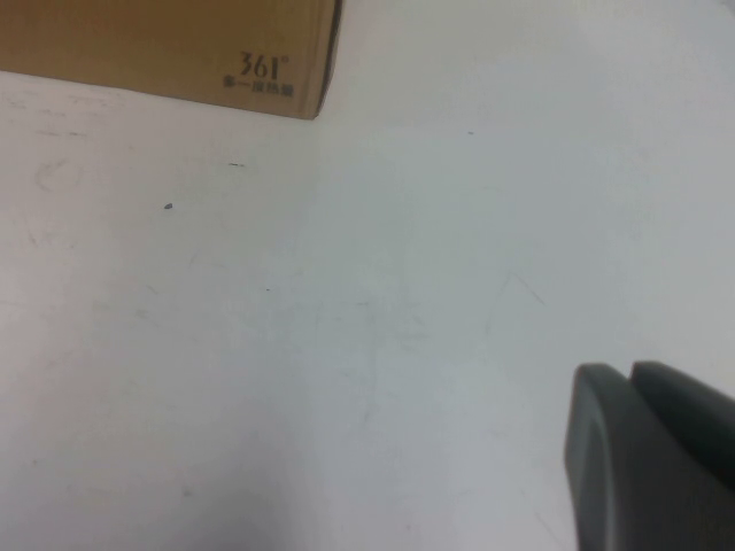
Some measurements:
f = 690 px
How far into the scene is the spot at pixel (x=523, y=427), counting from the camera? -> approximately 0.287 m
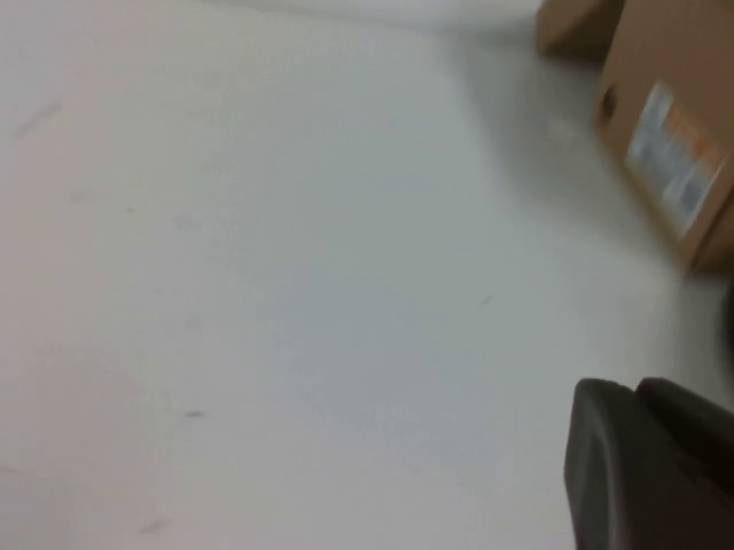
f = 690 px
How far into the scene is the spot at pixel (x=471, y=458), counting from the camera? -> approximately 0.280 m
